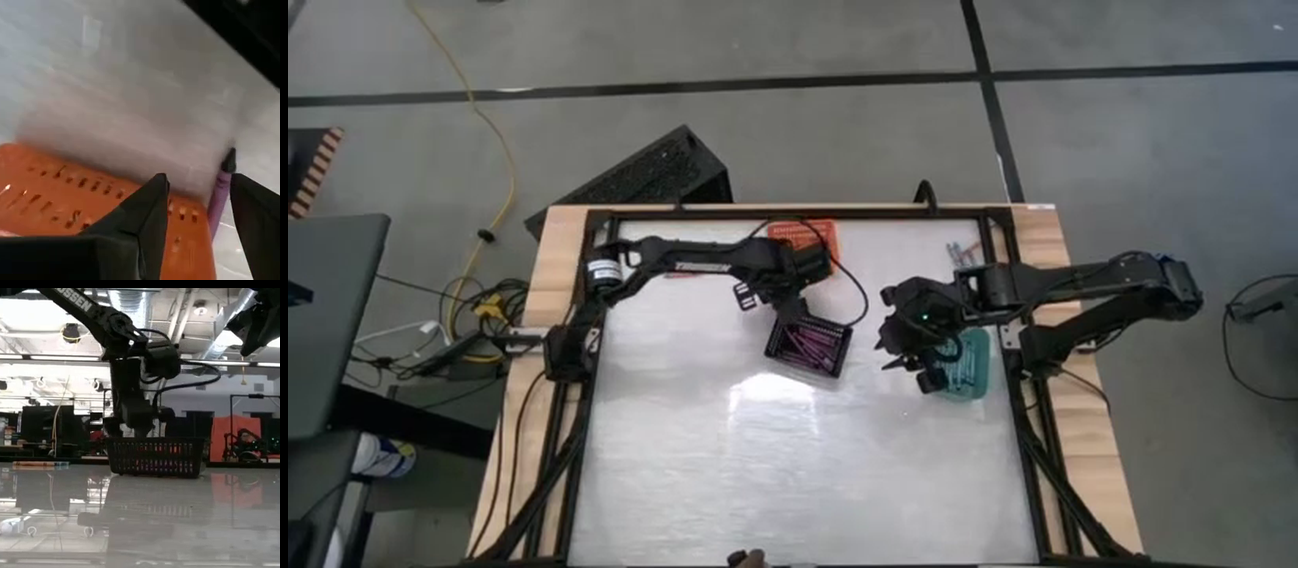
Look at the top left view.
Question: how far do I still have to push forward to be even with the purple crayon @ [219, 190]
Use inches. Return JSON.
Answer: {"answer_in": 0.8}

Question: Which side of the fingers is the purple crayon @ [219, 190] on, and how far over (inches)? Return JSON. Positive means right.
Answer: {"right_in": 0.5}

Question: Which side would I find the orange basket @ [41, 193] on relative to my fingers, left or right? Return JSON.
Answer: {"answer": "left"}

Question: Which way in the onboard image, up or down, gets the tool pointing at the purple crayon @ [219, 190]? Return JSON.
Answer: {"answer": "down"}

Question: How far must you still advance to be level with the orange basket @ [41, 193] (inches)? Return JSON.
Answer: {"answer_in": 0.7}

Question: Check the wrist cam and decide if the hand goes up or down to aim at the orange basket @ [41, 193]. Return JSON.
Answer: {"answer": "down"}

